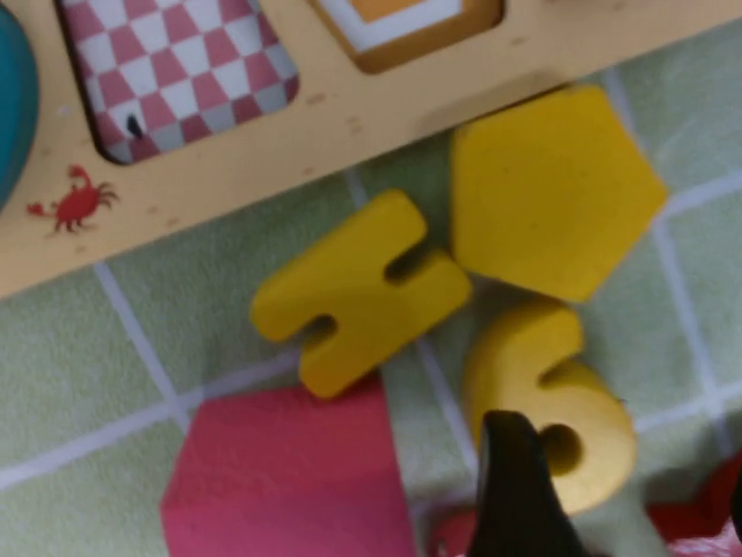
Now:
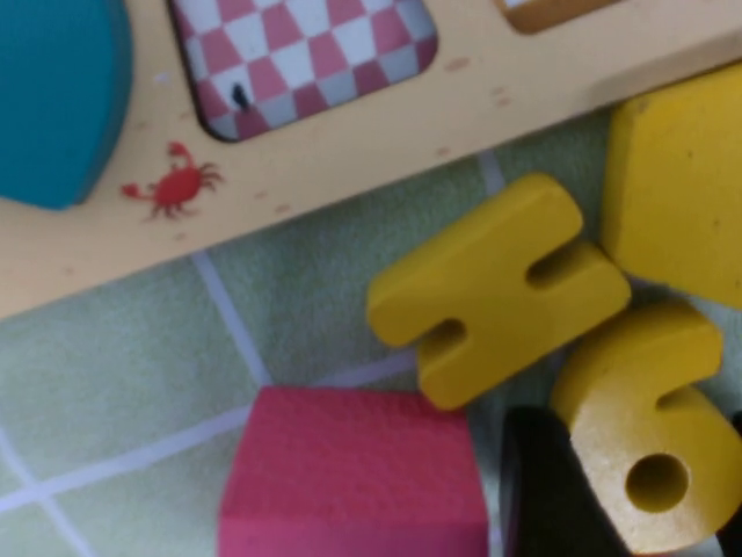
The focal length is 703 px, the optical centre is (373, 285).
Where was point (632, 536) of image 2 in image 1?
hidden
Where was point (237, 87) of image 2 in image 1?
[131, 118]
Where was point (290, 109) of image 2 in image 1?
[178, 136]
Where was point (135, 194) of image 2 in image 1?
[39, 212]
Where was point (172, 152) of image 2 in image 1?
[72, 174]
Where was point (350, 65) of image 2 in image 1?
[229, 99]
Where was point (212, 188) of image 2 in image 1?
[109, 205]
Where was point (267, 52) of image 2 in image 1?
[156, 89]
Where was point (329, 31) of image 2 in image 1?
[210, 72]
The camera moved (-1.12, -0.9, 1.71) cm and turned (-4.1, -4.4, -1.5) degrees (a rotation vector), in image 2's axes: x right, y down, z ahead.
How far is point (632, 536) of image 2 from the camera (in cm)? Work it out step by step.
Same point in image 1: hidden, so can't triangulate
Depth by eye ≈ 11.2 cm
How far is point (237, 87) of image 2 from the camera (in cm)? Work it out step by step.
Same point in image 1: (131, 118)
Lens distortion: small
Corrected for the turn = (131, 118) rotated by (4.1, 4.4, 1.5) degrees = (191, 63)
Parallax in x = 191 - 237 = -46 px
Pixels from centre = 191 - 373 = -182 px
Depth = (focal length · move right - pixels from centre · move ahead) / parallax = (703 · (-1.12) - (-182) · 1.71) / (-46) = (-787.36 - (-311.22)) / (-46) = -476.14 / (-46) = 10.4 cm
